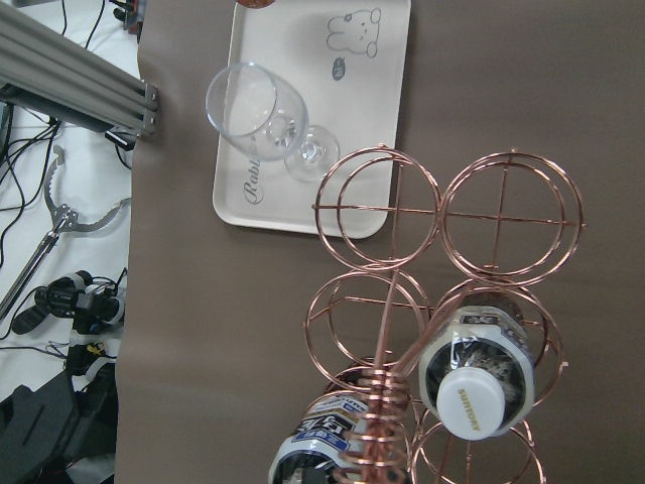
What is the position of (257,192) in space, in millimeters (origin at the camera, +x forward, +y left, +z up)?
(583, 81, 65)

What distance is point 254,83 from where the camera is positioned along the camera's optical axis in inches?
15.13

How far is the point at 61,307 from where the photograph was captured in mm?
641

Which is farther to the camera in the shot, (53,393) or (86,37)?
(86,37)

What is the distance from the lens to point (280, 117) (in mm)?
383

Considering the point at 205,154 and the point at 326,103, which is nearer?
the point at 326,103

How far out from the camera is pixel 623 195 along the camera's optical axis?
47.7cm

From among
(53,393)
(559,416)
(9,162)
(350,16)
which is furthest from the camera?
(9,162)

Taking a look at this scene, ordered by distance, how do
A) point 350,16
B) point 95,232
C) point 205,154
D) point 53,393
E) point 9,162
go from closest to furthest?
point 350,16, point 205,154, point 53,393, point 95,232, point 9,162

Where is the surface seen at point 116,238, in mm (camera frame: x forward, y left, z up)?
(756, 333, 10)

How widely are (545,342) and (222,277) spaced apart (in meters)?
0.375

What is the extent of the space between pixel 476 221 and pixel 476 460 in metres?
0.259

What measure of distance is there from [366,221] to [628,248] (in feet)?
0.888

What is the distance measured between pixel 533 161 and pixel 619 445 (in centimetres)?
30.2

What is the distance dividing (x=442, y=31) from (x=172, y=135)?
35.7 cm

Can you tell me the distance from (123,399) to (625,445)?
0.589 metres

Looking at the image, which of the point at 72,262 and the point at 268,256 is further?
the point at 72,262

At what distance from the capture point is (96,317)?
26.68 inches

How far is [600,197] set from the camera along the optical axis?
0.483 meters

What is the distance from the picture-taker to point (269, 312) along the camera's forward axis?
0.575 m

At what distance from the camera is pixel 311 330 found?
1.837 feet

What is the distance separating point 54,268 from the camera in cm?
78.6

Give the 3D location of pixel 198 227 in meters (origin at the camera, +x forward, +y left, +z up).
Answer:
(0.603, 0.161, 0.022)
